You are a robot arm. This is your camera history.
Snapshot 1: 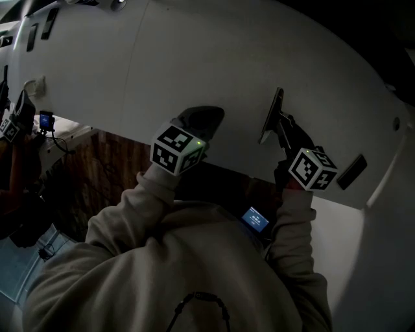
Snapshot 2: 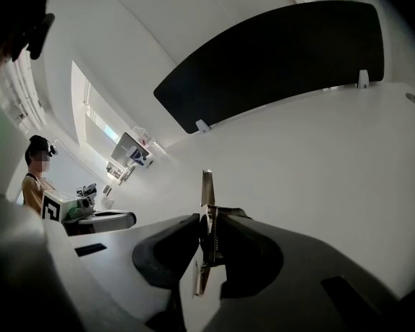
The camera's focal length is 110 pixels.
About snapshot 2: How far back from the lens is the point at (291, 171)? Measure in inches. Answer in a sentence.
The camera is separated from the point at (291, 171) by 6.6 inches.
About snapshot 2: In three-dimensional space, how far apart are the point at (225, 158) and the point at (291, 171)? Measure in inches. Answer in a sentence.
Going straight from the point at (225, 158) to the point at (291, 171) covers 6.4 inches.
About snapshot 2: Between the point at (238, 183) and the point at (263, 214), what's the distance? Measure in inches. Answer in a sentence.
The point at (238, 183) and the point at (263, 214) sit about 3.2 inches from each other.
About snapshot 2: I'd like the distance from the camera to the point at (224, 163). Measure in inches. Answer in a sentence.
Judging by eye, the point at (224, 163) is 11.1 inches from the camera.
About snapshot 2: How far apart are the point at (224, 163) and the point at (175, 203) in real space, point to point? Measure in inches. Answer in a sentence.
The estimated distance from the point at (175, 203) to the point at (224, 163) is 6.8 inches.
